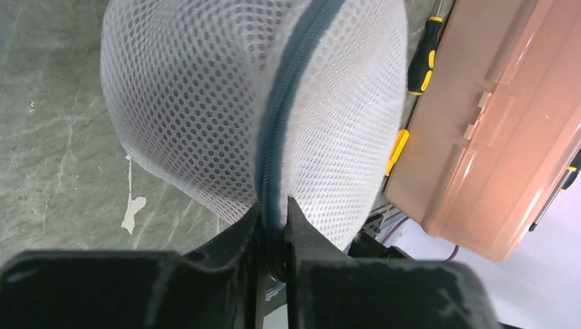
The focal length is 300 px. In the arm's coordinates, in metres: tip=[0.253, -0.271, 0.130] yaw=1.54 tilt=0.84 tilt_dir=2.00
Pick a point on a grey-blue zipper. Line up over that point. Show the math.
Grey-blue zipper: pixel (315, 20)
Spot straight below the gripper: (172, 130)
Error right in the image: about 0.008 m
Error up in the image: about 0.083 m
Image right, in the arm's axes = (cos(yaw), sin(yaw)) = (cos(1.54), sin(1.54)) = (0.031, 1.000)
Image up, in the arm's axes = (-sin(yaw), cos(yaw)) = (-1.000, 0.031)
Move = error right * image right + error up * image up = 0.008 * (0.031, 1.000) + 0.083 * (-1.000, 0.031) = (-0.083, 0.011) m
Goal = tip + move = (0.253, -0.271) + (-0.083, 0.011) = (0.170, -0.260) m
Distance to move = sqrt((-0.083)^2 + 0.011^2) = 0.084 m
Lined up already (within 0.02 m)? 0.084 >= 0.02, so no
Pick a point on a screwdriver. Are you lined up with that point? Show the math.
Screwdriver: pixel (422, 61)
Spot straight below the gripper: (172, 130)
Error right in the image: about 0.350 m
Error up in the image: about 0.005 m
Image right, in the arm's axes = (cos(yaw), sin(yaw)) = (cos(1.54), sin(1.54)) = (0.031, 1.000)
Image up, in the arm's axes = (-sin(yaw), cos(yaw)) = (-1.000, 0.031)
Move = error right * image right + error up * image up = 0.350 * (0.031, 1.000) + 0.005 * (-1.000, 0.031) = (0.006, 0.350) m
Goal = tip + move = (0.253, -0.271) + (0.006, 0.350) = (0.259, 0.079) m
Distance to move = sqrt(0.006^2 + 0.350^2) = 0.350 m
Lined up (within 0.02 m)? 0.350 >= 0.02, so no
